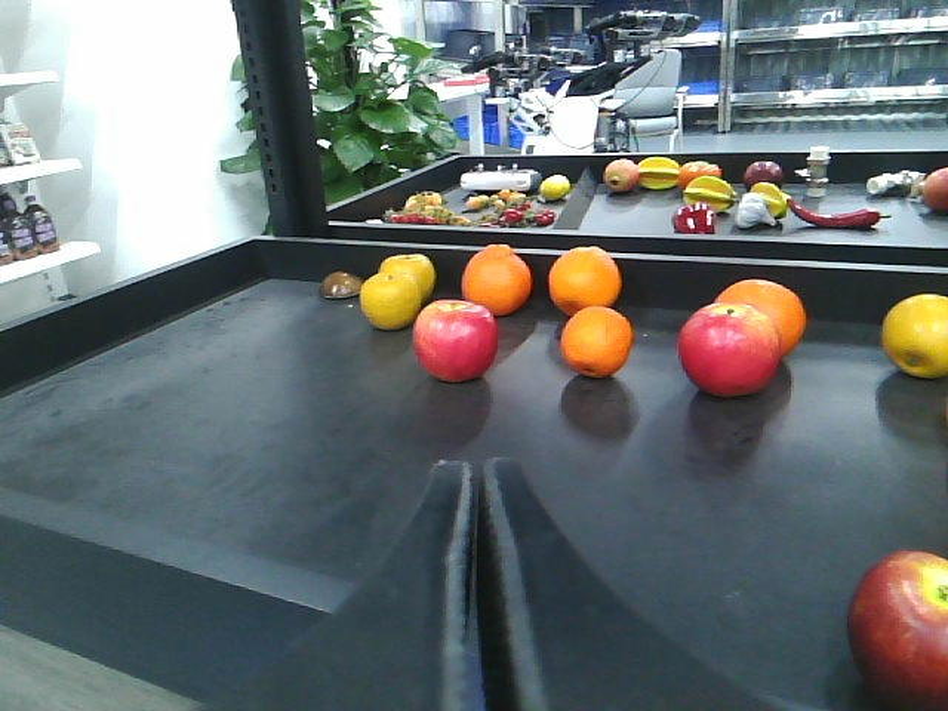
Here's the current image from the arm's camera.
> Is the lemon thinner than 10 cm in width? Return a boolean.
True
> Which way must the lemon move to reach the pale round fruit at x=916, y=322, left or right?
right
